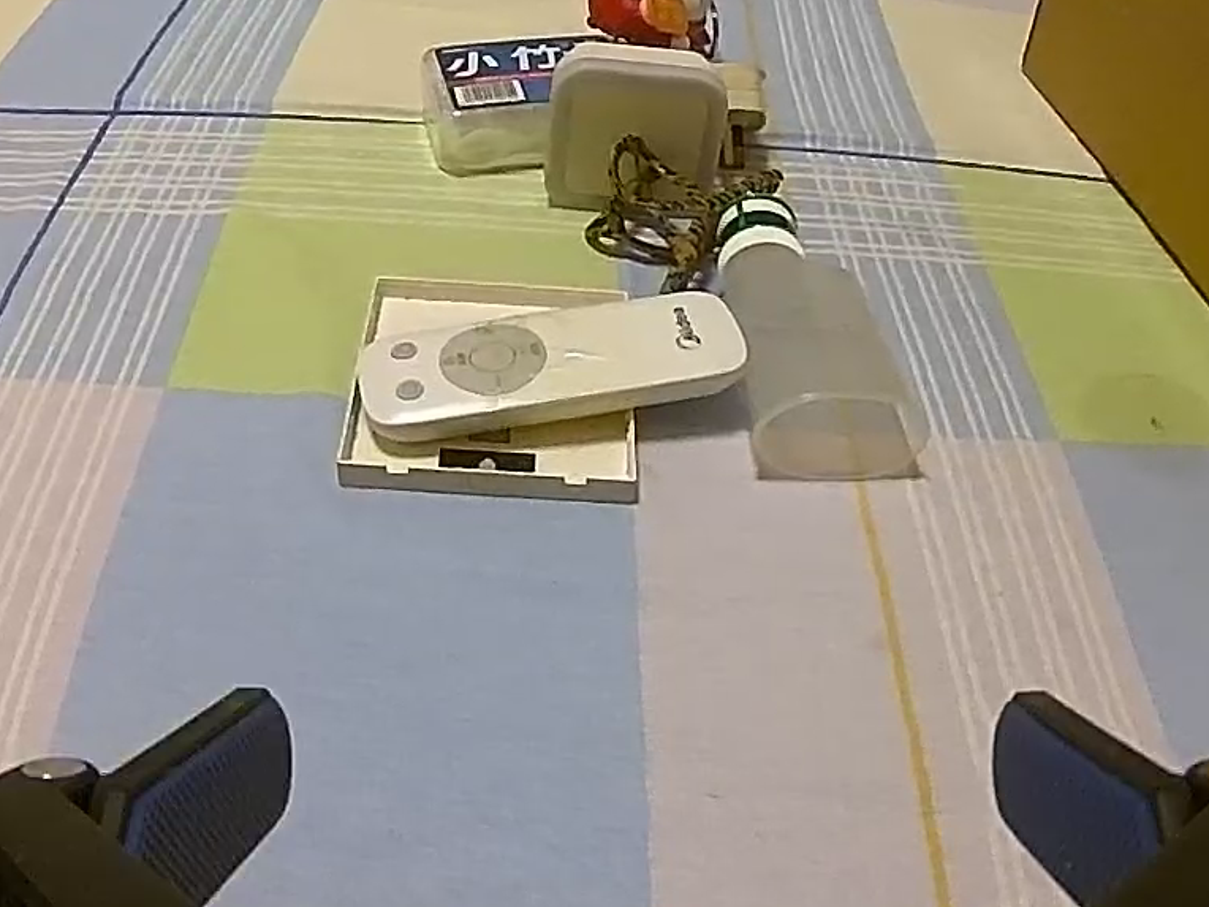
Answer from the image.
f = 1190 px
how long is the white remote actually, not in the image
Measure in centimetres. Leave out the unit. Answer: 11.8
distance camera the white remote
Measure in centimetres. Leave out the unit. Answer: 36.2
